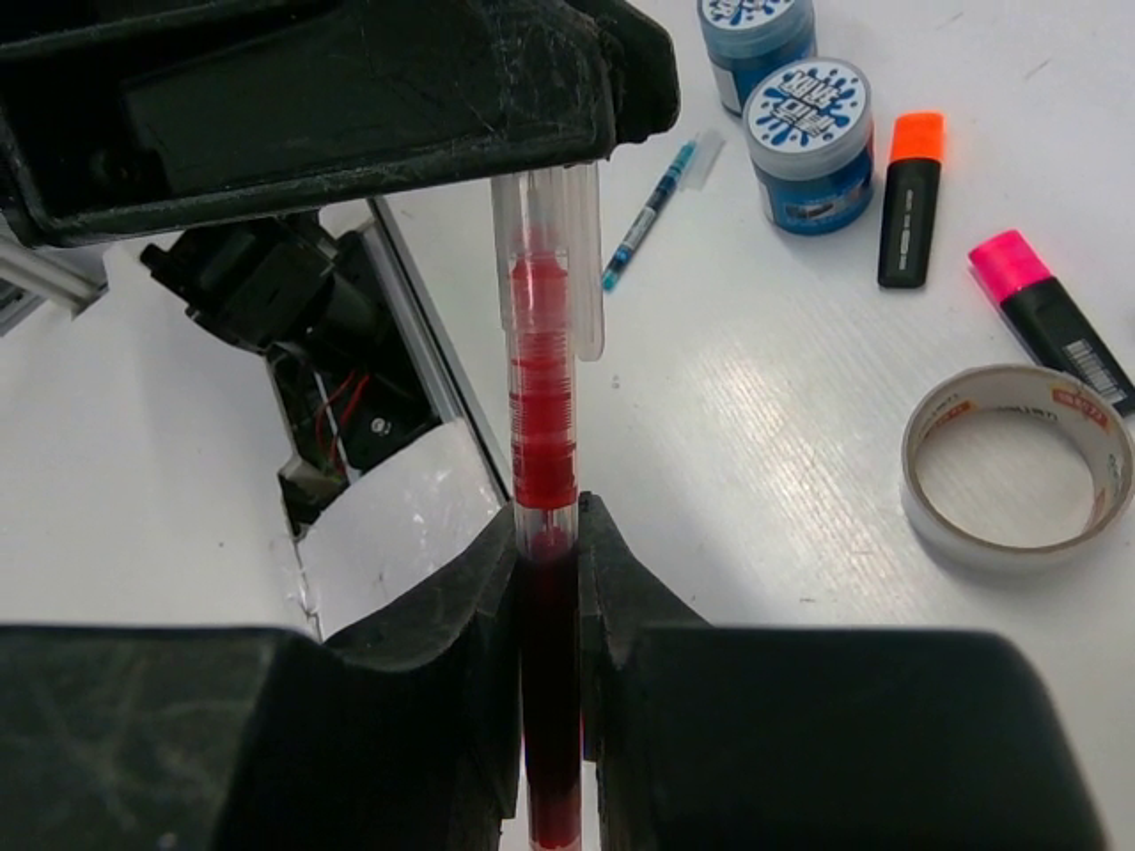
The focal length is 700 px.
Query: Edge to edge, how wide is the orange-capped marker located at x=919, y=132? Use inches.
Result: 1.0 inches.
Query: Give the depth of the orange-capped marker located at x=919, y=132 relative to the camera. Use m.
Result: 0.383 metres.
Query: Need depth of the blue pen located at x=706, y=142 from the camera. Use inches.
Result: 18.0 inches.
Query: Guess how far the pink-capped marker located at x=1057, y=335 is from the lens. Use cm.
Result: 32.2 centimetres.
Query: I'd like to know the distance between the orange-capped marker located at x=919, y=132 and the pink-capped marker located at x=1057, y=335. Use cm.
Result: 14.0 centimetres.
